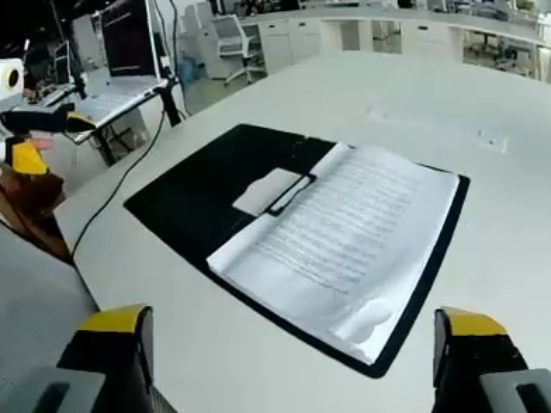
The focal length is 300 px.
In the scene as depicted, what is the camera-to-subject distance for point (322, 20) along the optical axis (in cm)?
227.1

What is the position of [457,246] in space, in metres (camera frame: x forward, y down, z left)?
(0.292, 0.049, -0.207)

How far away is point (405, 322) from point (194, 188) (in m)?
0.373

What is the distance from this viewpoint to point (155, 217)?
0.440m

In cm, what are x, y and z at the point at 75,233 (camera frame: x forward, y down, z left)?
(44.6, 5.6, 36.1)

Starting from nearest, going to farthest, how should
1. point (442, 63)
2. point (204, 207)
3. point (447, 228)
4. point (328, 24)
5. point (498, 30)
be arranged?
point (447, 228), point (204, 207), point (442, 63), point (498, 30), point (328, 24)

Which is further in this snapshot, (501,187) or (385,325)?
(501,187)

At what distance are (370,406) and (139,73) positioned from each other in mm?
783

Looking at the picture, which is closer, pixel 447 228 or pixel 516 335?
pixel 516 335

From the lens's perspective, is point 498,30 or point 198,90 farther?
point 198,90

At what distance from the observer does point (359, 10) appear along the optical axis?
2.543 meters

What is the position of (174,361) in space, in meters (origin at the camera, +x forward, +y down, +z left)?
(0.254, 0.155, 0.100)

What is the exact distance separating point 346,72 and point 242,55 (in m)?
2.578

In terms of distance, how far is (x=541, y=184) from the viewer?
12.65 inches

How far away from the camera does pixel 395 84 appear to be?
27.55 inches

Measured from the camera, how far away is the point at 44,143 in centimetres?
31.0

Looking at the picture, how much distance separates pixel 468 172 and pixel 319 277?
11.50 inches

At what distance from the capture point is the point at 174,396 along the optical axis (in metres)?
0.224

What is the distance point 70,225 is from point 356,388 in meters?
0.536

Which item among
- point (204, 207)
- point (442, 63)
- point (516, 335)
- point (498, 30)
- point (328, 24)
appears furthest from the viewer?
point (328, 24)

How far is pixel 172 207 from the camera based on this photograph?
452mm

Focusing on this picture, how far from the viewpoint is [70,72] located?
1.103m

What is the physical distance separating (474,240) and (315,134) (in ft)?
1.159
